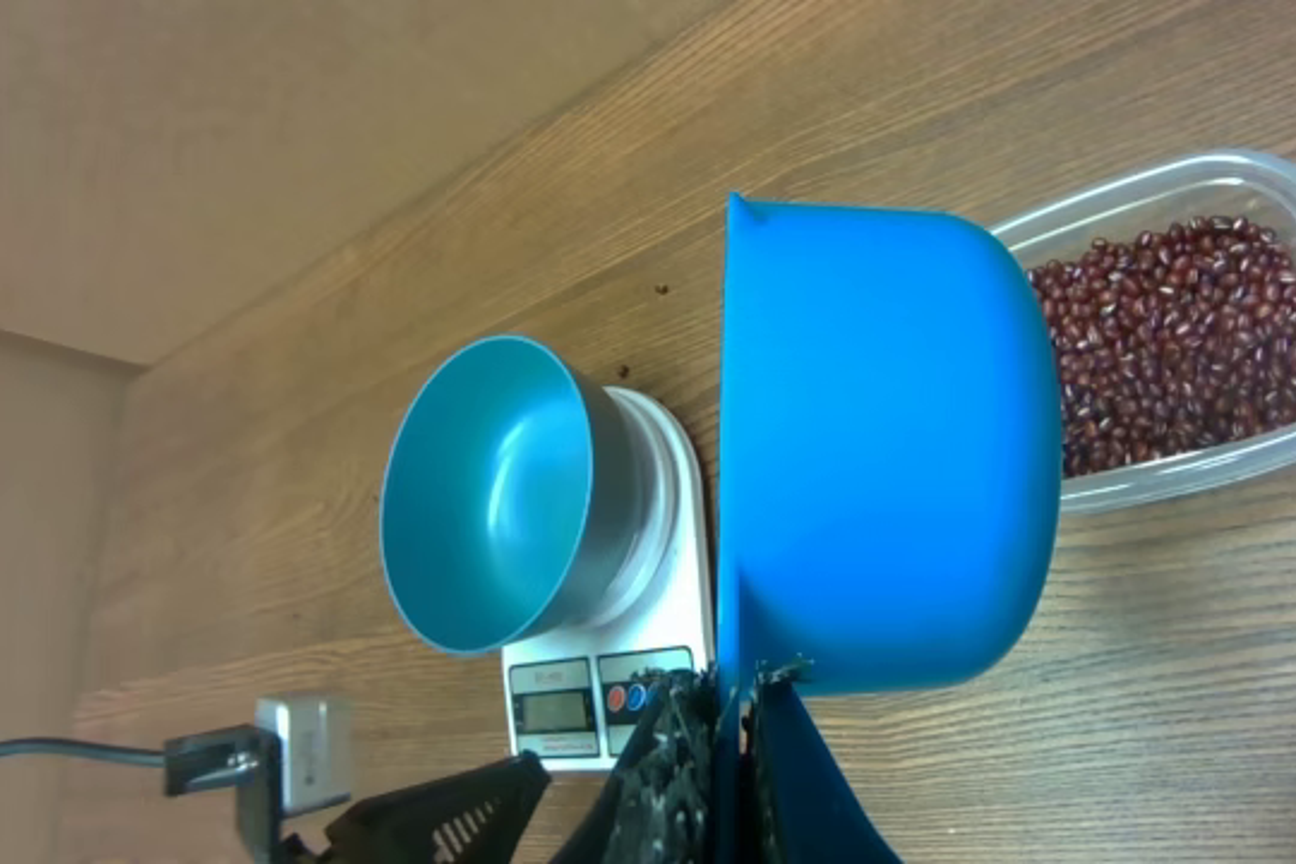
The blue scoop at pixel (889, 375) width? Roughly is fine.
42 mm.

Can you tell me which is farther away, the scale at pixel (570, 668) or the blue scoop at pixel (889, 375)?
The scale.

